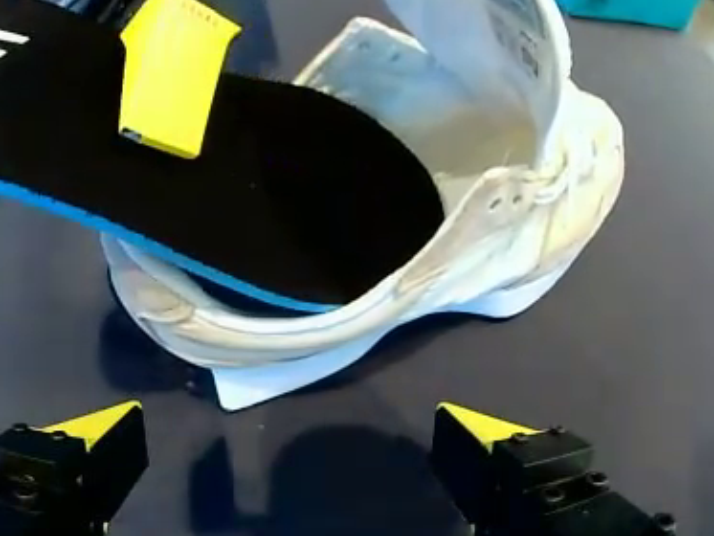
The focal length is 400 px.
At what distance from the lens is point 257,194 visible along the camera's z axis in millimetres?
101

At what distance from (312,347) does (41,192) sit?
0.09 m

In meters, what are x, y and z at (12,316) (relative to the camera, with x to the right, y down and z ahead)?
(-0.227, 0.034, 0.195)

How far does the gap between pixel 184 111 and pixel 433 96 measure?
0.348 ft

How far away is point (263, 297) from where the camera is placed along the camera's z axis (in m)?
0.10

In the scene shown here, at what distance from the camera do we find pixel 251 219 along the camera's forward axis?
9.8cm

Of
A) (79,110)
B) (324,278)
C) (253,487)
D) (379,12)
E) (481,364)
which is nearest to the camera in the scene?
(79,110)

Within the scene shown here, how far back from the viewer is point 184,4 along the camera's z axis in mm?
76

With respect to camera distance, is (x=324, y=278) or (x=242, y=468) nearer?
(x=324, y=278)

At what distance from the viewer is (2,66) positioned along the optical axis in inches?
1.99

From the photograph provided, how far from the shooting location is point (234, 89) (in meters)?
0.10

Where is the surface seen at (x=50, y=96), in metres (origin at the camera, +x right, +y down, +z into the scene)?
(-0.062, -0.036, 0.060)

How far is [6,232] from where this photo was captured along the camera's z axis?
218mm

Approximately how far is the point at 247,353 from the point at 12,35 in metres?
0.11

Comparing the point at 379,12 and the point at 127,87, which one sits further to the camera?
the point at 379,12

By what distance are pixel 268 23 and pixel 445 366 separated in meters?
0.31

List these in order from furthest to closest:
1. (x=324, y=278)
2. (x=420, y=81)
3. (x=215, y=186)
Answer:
(x=420, y=81), (x=324, y=278), (x=215, y=186)

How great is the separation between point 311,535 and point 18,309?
0.761 ft

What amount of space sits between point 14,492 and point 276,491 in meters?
0.15

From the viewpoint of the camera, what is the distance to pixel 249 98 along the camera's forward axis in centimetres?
10.4

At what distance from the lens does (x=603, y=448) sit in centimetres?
18.5

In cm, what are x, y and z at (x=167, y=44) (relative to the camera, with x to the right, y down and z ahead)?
(-4.2, -5.3, 7.6)

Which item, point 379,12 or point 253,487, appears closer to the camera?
point 253,487
